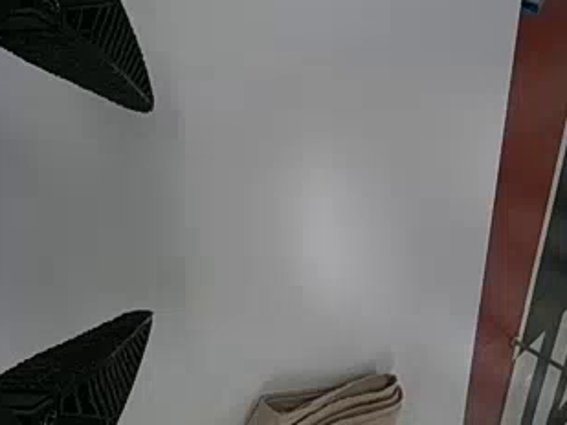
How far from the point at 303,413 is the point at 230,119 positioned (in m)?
0.289

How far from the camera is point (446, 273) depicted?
0.499 metres

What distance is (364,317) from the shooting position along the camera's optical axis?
0.427 meters

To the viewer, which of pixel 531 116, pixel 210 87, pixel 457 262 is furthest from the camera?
pixel 531 116

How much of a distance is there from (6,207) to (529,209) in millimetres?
2941

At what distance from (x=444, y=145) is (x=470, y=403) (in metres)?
3.339

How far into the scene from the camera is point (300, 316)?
367 millimetres

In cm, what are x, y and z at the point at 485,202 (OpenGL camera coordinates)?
(26.2, 1.3, -49.7)

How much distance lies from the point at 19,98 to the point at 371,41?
241 millimetres

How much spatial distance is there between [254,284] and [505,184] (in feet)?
7.697

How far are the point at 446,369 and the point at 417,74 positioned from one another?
458 millimetres

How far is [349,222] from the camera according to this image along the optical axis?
36.5 centimetres

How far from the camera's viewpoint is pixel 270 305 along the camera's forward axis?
0.342m

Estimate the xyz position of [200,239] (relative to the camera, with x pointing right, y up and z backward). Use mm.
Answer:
(-57, -19, -283)

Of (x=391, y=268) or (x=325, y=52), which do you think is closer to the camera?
(x=325, y=52)

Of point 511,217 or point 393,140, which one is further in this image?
point 511,217

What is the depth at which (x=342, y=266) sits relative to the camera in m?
0.378

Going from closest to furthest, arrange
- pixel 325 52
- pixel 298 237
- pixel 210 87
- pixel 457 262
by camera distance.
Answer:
pixel 210 87 → pixel 325 52 → pixel 298 237 → pixel 457 262

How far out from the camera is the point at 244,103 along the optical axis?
0.269m

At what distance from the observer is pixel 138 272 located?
0.869 feet

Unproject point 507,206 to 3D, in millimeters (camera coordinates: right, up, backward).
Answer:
(1374, 39, -2342)

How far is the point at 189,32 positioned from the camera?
0.770ft

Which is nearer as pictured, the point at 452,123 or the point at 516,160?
the point at 452,123
